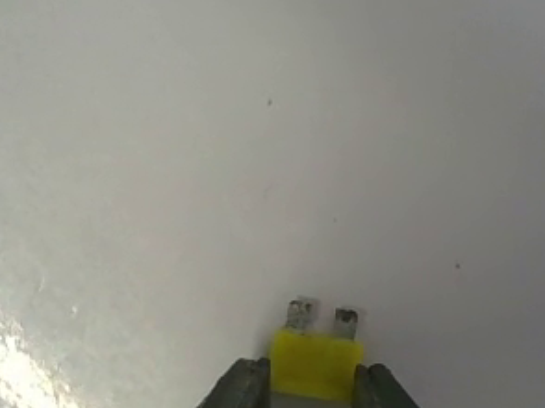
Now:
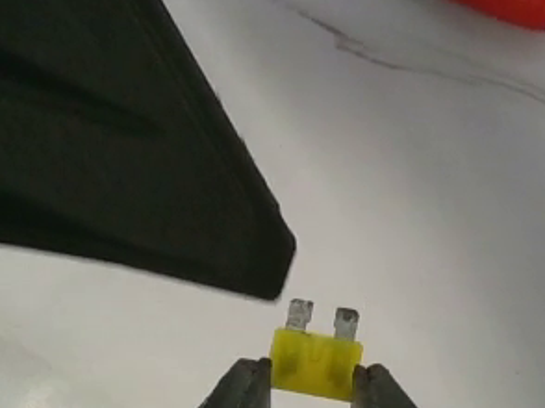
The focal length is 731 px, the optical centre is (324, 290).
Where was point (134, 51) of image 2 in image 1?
moved
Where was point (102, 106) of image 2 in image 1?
moved
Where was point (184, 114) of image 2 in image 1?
moved
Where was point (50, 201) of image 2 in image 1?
moved
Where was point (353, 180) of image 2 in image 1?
out of view
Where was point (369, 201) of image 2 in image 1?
out of view
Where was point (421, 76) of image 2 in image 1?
out of view
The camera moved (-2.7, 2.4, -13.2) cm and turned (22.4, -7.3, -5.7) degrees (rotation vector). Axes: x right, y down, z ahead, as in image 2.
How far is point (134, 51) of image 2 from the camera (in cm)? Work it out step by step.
Match in image 1: it moved, so can't triangulate
Estimated depth ≈ 11.3 cm
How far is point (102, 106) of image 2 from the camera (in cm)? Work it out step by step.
Match in image 1: it moved, so can't triangulate
Estimated depth ≈ 11.5 cm
